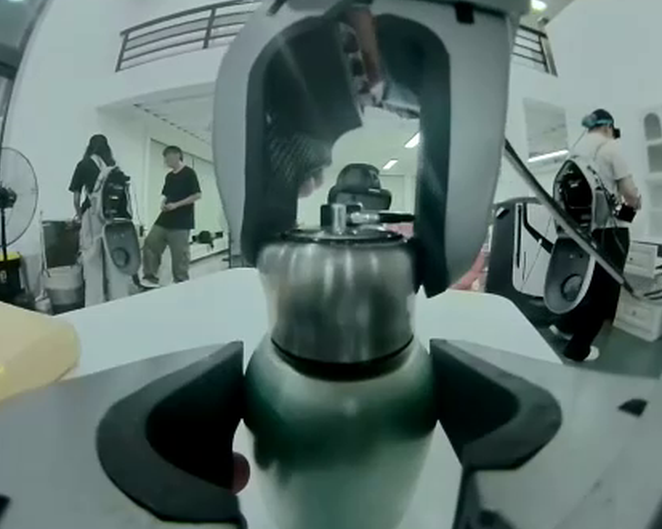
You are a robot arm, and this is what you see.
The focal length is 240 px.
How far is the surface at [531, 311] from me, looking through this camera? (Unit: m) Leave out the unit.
1.413
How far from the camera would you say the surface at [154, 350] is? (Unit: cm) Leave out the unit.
21.8
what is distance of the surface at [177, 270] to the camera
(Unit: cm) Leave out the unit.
264.8
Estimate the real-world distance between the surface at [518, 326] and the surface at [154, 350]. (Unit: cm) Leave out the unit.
43.5
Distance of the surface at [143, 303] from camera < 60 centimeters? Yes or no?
Yes
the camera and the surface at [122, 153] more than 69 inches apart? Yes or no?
Yes
